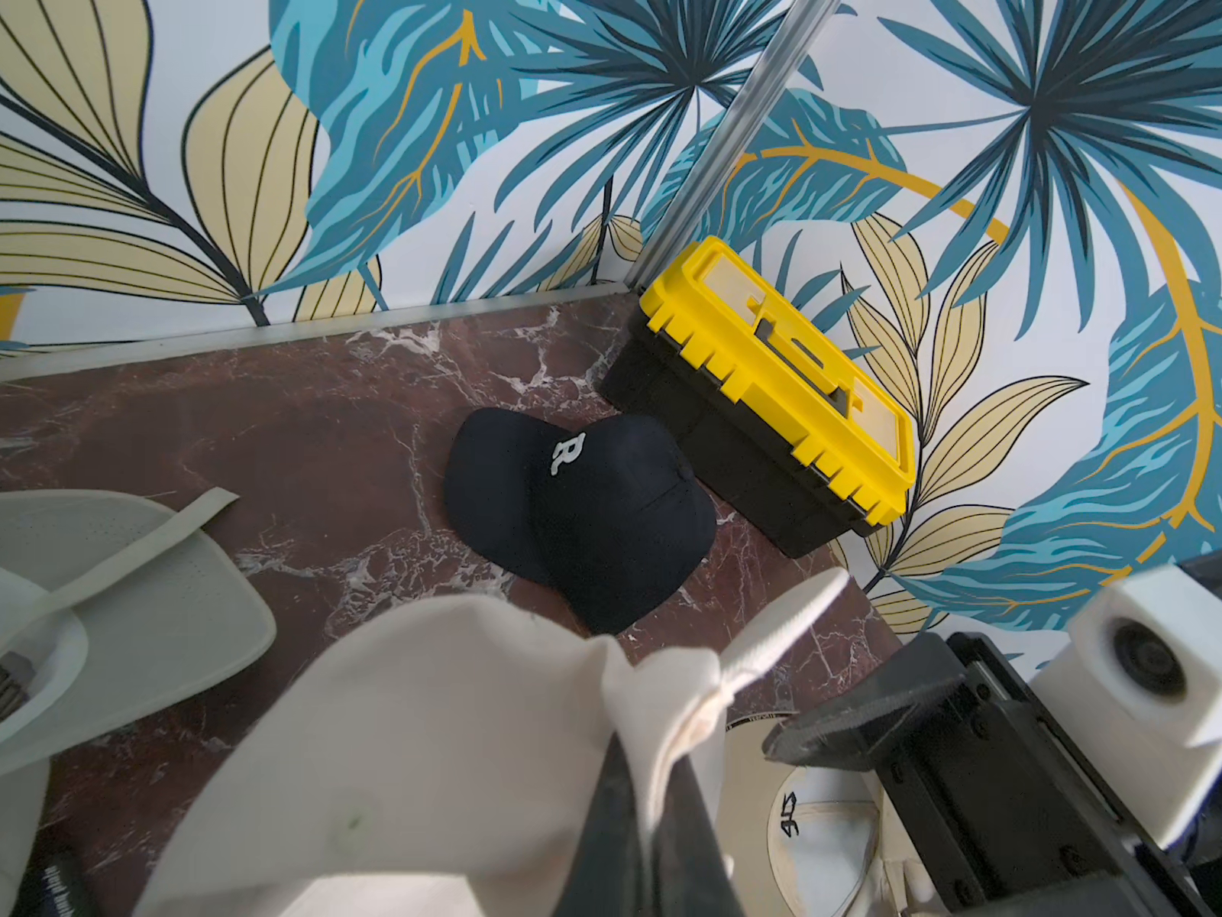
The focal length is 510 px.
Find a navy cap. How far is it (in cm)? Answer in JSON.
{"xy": [587, 507], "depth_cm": 42.9}
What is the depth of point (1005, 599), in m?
0.669
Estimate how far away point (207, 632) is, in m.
0.276
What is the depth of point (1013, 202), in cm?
55.1
